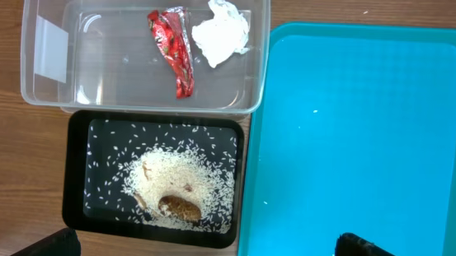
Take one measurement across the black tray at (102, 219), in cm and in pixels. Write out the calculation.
Physical span ≈ 27.2 cm
Opposite edges: (65, 171), (241, 185)
Apparent span = √((241 − 65)² + (185 − 171)²) = 177 px
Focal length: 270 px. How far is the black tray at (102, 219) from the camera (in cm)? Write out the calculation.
Distance from the camera = focal length × physical span ÷ apparent span = 270 × 27.2 ÷ 177 = 41.5 cm
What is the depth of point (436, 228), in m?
0.380
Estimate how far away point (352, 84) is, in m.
0.392
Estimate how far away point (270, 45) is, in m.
0.404
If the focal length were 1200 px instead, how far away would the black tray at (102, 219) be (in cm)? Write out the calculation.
Distance from the camera = focal length × physical span ÷ apparent span = 1200 × 27.2 ÷ 177 = 184.4 cm
